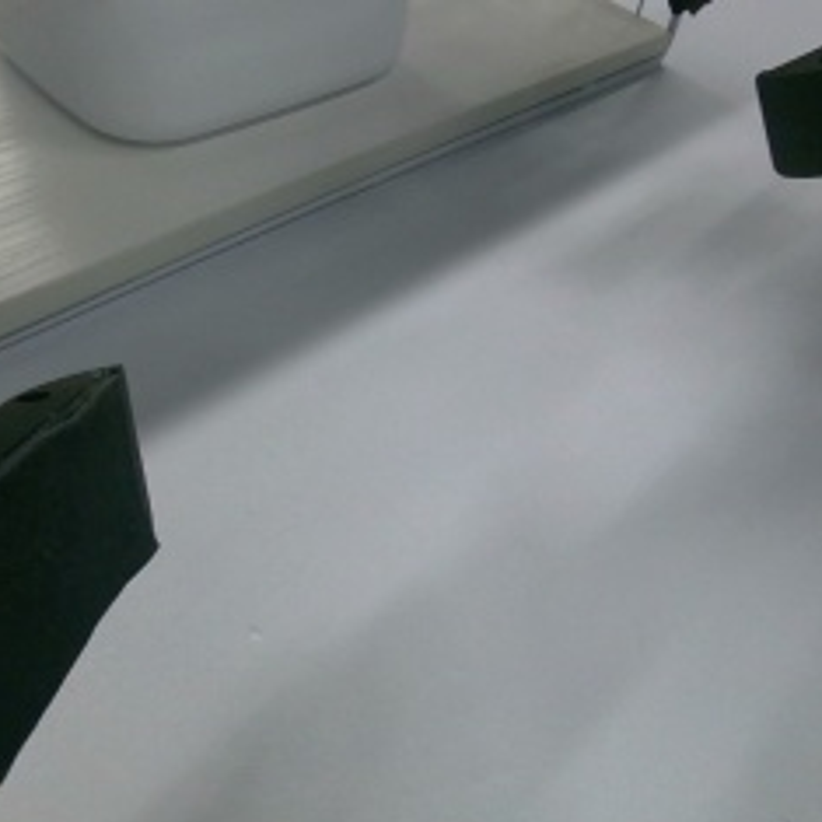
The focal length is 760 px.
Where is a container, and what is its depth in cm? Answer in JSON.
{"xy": [194, 54], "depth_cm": 19.9}
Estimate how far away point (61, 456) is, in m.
0.066
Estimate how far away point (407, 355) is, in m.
0.204
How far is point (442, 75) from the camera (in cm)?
26.9
